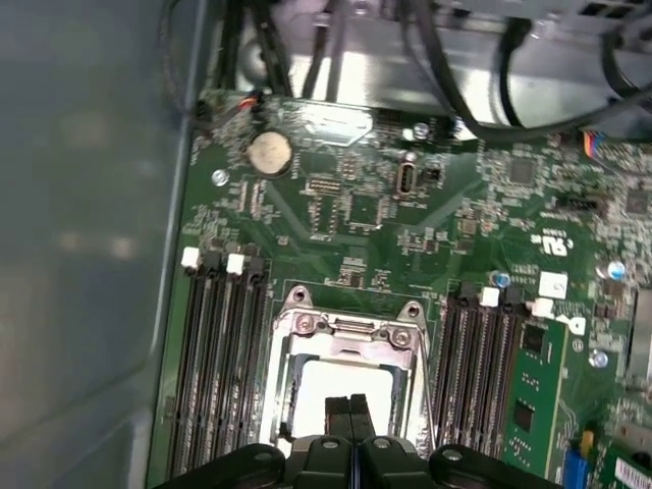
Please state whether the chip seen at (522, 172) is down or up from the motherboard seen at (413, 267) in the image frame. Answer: up
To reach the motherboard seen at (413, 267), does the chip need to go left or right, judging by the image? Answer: left
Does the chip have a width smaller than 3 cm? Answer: yes
